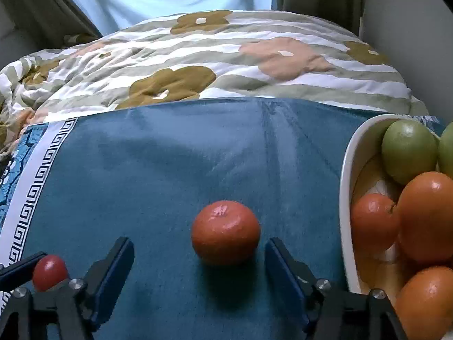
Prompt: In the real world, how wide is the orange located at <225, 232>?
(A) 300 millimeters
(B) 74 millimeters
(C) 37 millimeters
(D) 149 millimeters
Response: (C) 37 millimeters

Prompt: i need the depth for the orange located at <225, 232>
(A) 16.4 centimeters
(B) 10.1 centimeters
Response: (B) 10.1 centimeters

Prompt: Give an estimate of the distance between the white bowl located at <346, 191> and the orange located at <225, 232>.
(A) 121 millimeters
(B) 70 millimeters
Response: (B) 70 millimeters

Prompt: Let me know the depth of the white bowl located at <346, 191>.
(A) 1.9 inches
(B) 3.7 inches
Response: (B) 3.7 inches

